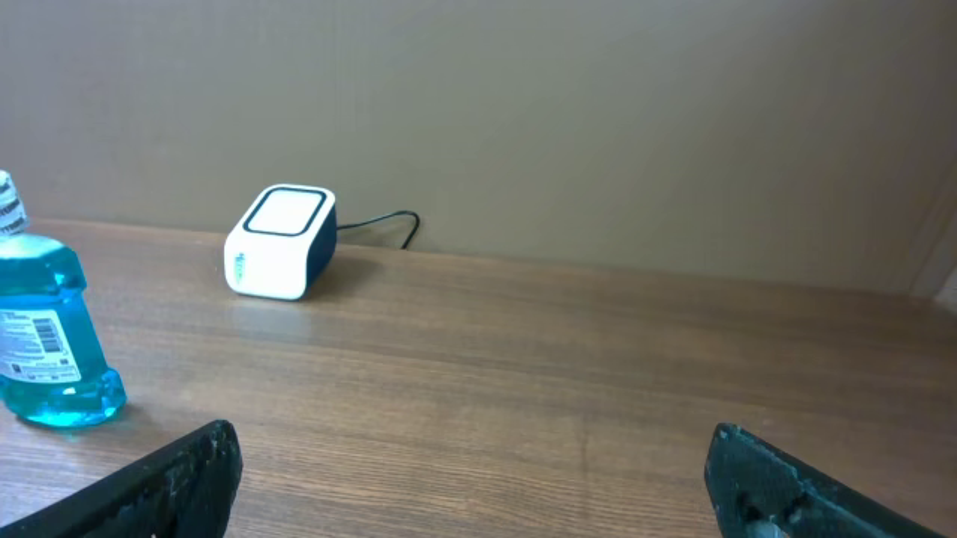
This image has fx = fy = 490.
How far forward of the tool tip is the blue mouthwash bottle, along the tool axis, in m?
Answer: Roughly 0.184 meters
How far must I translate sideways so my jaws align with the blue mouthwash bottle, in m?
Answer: Left: 0.276 meters
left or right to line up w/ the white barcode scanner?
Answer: Left
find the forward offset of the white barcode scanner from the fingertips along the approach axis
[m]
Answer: Roughly 0.387 meters
